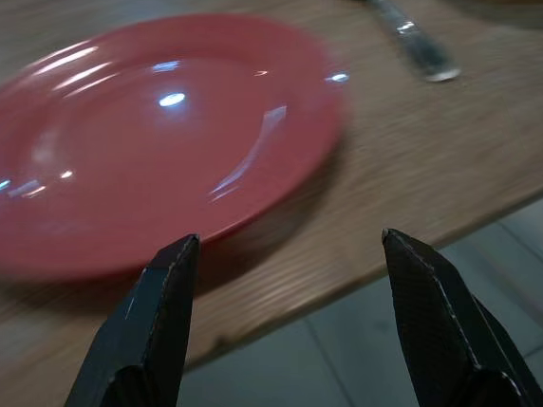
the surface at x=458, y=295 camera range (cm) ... 8
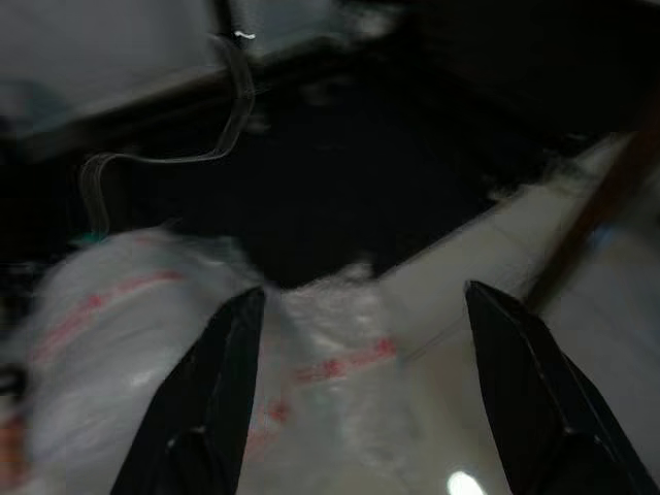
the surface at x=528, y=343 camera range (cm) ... 8
